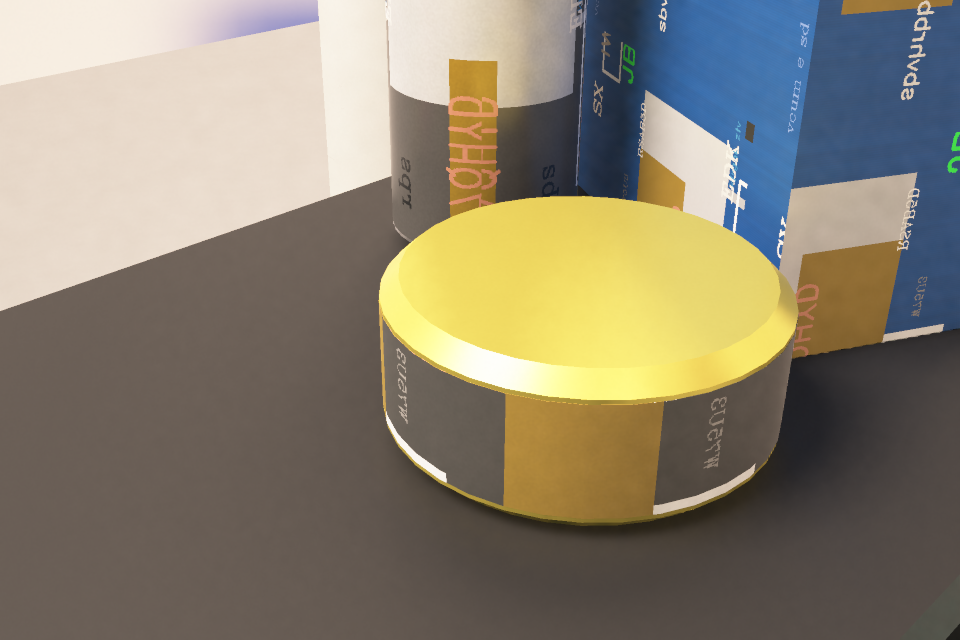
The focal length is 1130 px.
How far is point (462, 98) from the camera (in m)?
0.285
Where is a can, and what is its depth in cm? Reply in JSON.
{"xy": [585, 358], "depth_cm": 20.1}
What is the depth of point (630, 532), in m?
0.213
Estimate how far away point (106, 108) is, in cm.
430.2
